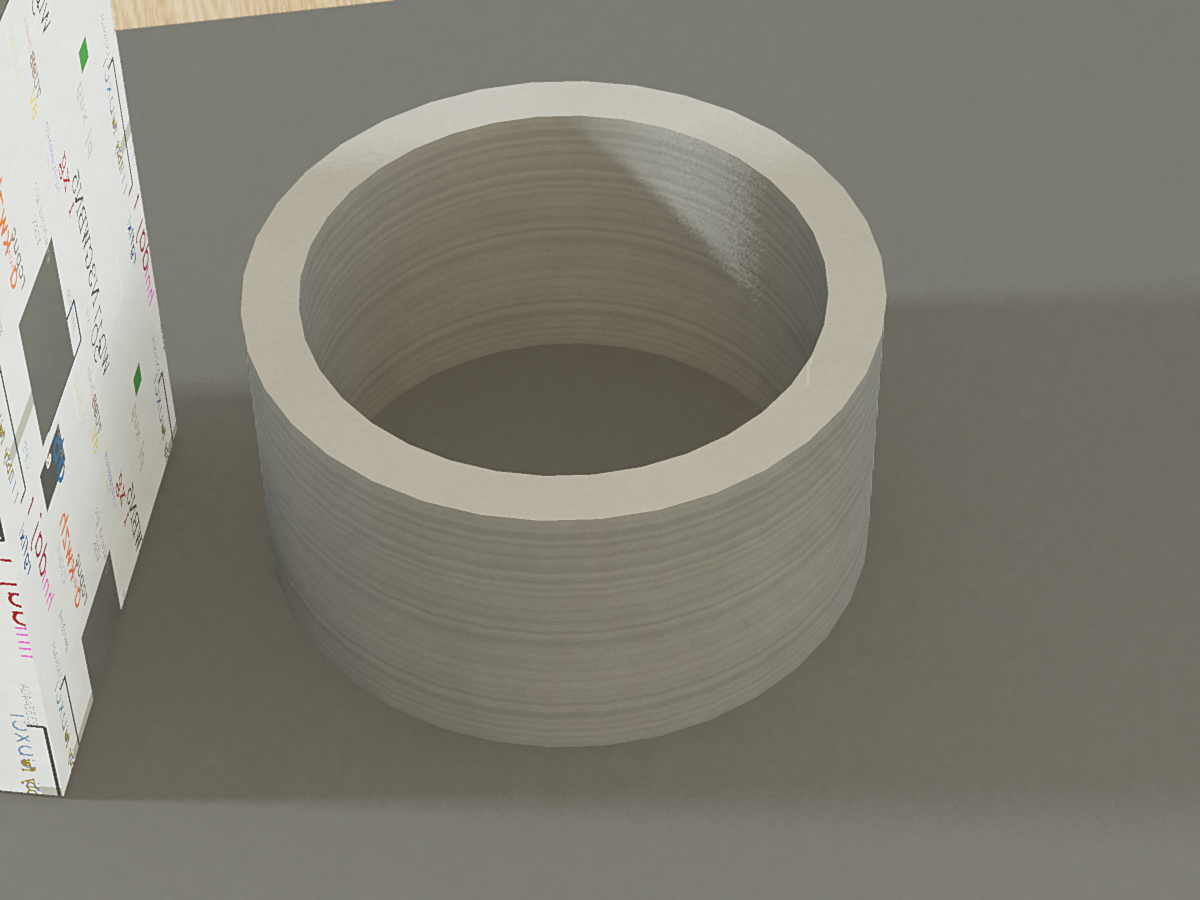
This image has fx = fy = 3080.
the spot at pixel column 1018, row 297 distance from lens	51cm
the spot at pixel column 858, row 463 distance to camera	44cm
range to the spot at pixel column 160, row 441	48cm
the spot at pixel column 539, row 240 depth from viewpoint	49cm
greater camera distance (the spot at pixel column 777, row 554, the spot at pixel column 147, row 143)	The spot at pixel column 147, row 143
